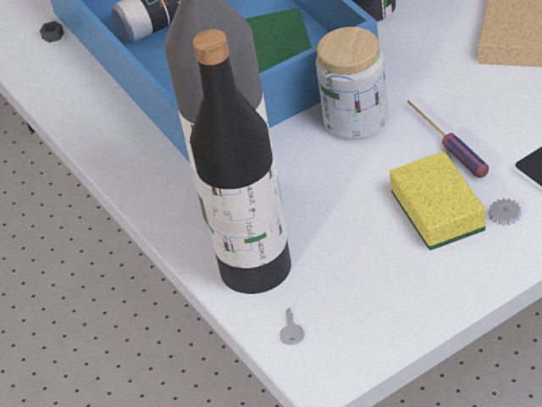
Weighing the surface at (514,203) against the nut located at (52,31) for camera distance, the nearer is the surface at (514,203).
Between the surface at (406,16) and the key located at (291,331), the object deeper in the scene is the surface at (406,16).
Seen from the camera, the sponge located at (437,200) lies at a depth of 4.8 ft.
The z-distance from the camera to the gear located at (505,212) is 4.8 ft.
